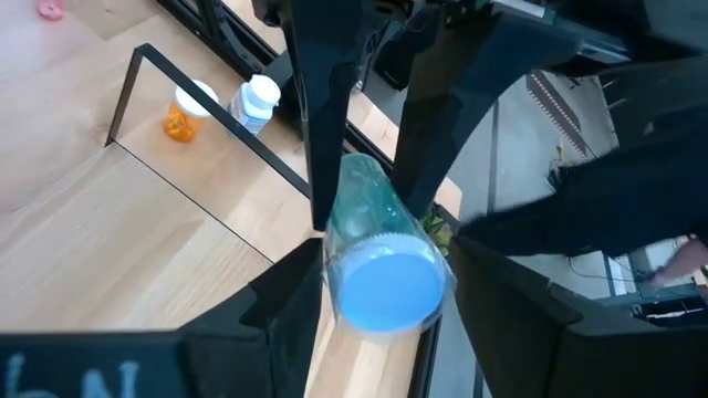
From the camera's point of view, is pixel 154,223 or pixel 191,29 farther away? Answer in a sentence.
Ranking pixel 191,29 and pixel 154,223 by depth, the farther comes out as pixel 191,29.
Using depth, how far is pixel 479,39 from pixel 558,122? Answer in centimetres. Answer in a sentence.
The real-world distance between pixel 479,39 and pixel 558,122 is approximately 357.3cm.
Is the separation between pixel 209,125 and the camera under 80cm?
yes
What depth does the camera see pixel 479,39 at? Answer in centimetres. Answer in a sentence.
Pixel 479,39 lies at roughly 10.6cm from the camera.
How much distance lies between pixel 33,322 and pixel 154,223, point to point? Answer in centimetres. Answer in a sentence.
The actual distance between pixel 33,322 and pixel 154,223 is close to 11.0cm.
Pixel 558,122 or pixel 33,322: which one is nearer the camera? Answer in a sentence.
Measured from the camera, the closer of pixel 558,122 and pixel 33,322 is pixel 33,322.
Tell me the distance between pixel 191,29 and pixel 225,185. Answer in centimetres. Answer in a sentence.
The distance separating pixel 191,29 and pixel 225,185 is roughly 23.7cm.
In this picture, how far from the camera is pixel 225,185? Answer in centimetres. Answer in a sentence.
Pixel 225,185 is at a depth of 44.5cm.
